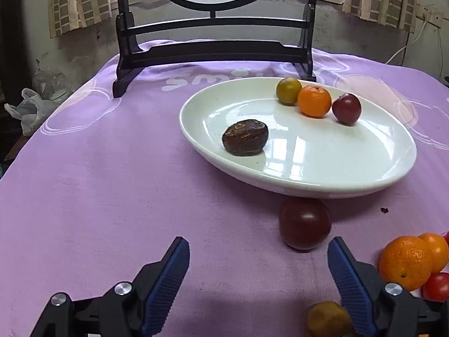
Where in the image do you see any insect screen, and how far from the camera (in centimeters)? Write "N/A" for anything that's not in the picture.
N/A
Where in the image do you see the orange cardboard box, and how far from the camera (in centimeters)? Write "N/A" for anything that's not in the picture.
N/A
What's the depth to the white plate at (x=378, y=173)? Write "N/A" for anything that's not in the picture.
~23.1 cm
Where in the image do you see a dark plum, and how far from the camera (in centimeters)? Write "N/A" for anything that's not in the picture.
(x=346, y=108), 28.1 cm
